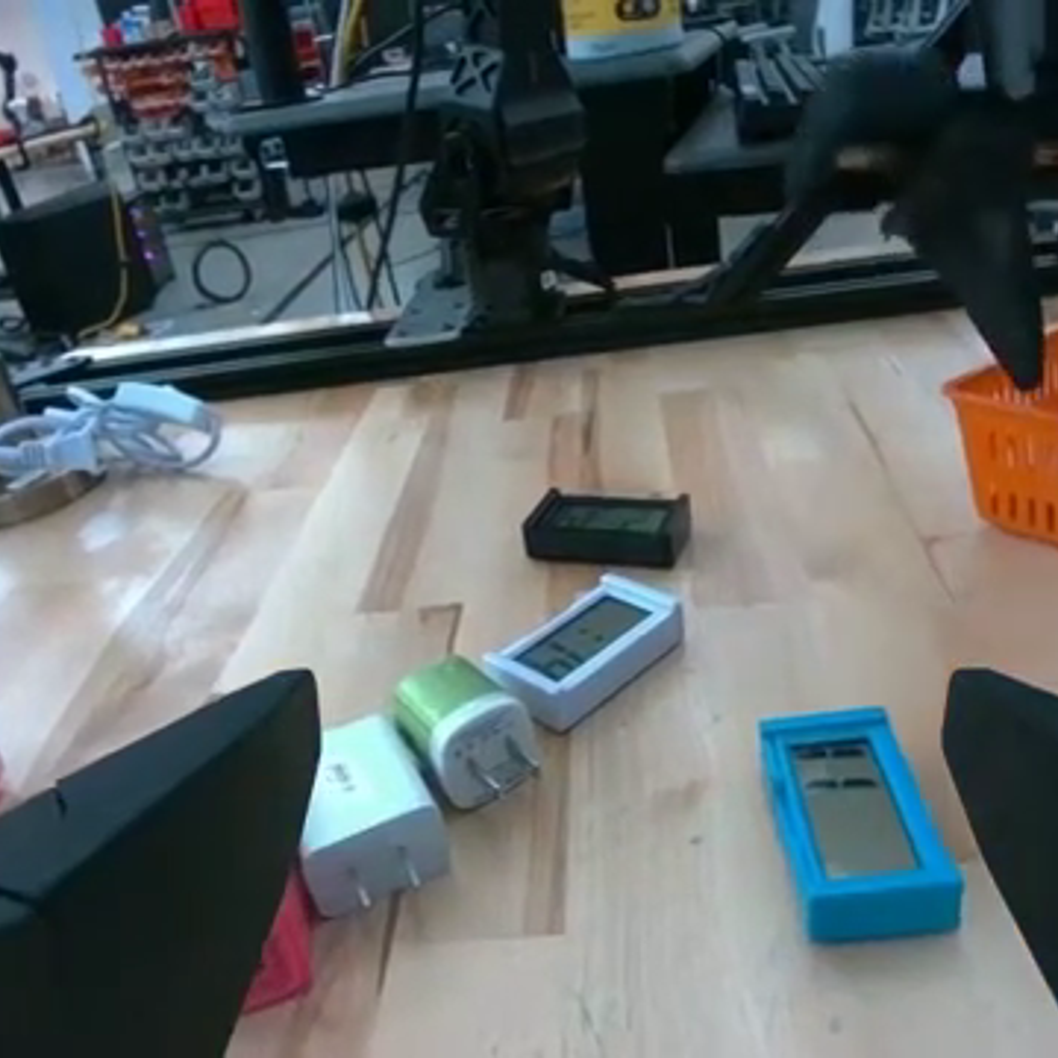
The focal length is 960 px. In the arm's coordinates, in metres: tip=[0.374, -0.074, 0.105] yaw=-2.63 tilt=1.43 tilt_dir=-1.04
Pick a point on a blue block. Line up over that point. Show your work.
Blue block: pixel (900, 900)
Spot straight below the gripper: below the image
Offset right in the image ~ 0.053 m
Offset up in the image ~ 0.060 m
Image right, in the arm's axes = (cos(yaw), sin(yaw)) = (cos(-2.63), sin(-2.63)) = (-0.872, -0.490)
Image up, in the arm's axes = (-sin(yaw), cos(yaw)) = (0.490, -0.872)
Move = offset right * image right + offset up * image up = 0.053 * (-0.872, -0.490) + 0.060 * (0.490, -0.872) = (-0.017, -0.078) m
New position = tip + move = (0.374, -0.074) + (-0.017, -0.078) = (0.357, -0.152) m
Length of the move = sqrt((-0.017)**2 + (-0.078)**2) = 0.080 m
Lined up before moving (within 0.02 m)? 0.080 >= 0.02, so no
